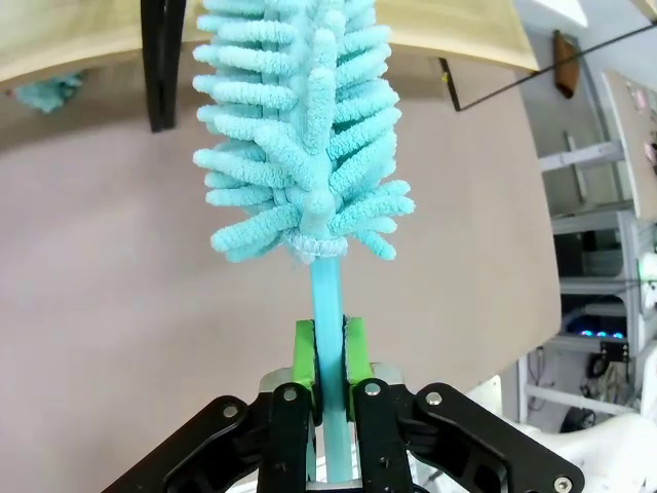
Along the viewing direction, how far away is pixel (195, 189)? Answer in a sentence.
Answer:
In camera coordinates, pixel (195, 189) has a depth of 35.8 cm.
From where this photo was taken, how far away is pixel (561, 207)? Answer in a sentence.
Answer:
By my estimate, pixel (561, 207) is 200.6 cm from the camera.
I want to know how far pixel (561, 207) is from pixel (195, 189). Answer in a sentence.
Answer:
The 3D distance between pixel (561, 207) and pixel (195, 189) comes to 228.3 cm.
